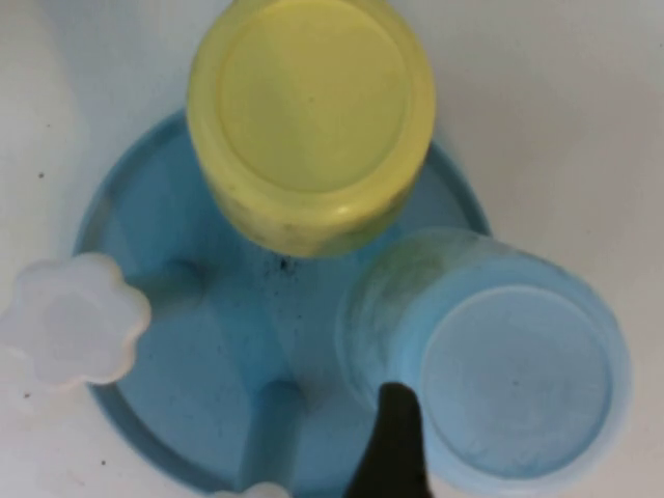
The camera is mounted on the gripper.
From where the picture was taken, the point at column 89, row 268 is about 15 centimeters away.
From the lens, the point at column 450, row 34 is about 29 centimeters away.
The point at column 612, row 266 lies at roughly 29 centimeters from the camera.
